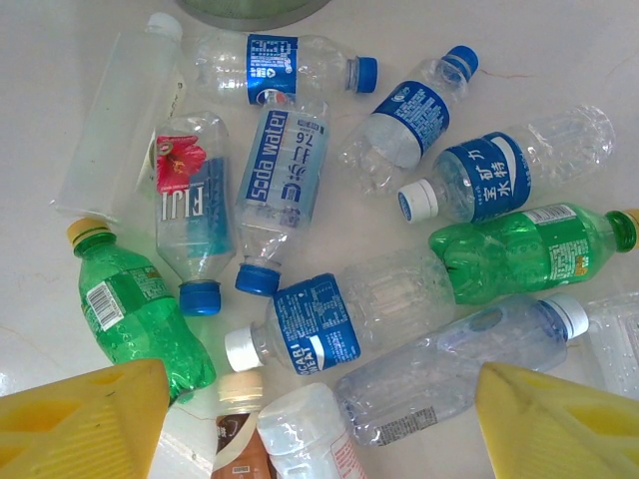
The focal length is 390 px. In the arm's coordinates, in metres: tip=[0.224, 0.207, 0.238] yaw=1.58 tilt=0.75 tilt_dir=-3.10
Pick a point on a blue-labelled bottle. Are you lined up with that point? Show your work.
Blue-labelled bottle: at (329, 320)
Where the gripper would land, going straight down: (328, 364)
Offset right in the image ≈ 0.001 m
Offset up in the image ≈ 0.027 m
Image right, in the arm's axes = (cos(yaw), sin(yaw)) = (cos(1.58), sin(1.58)) = (-0.009, 1.000)
Image up, in the arm's axes = (-sin(yaw), cos(yaw)) = (-1.000, -0.009)
Move = offset right * image right + offset up * image up = 0.001 * (-0.009, 1.000) + 0.027 * (-1.000, -0.009) = (-0.027, 0.001) m
Goal = tip + move = (0.224, 0.207) + (-0.027, 0.001) = (0.197, 0.208) m
Distance to move = sqrt((-0.027)^2 + 0.001^2) = 0.027 m
Lined up (within 0.02 m)? 0.027 >= 0.02, so no
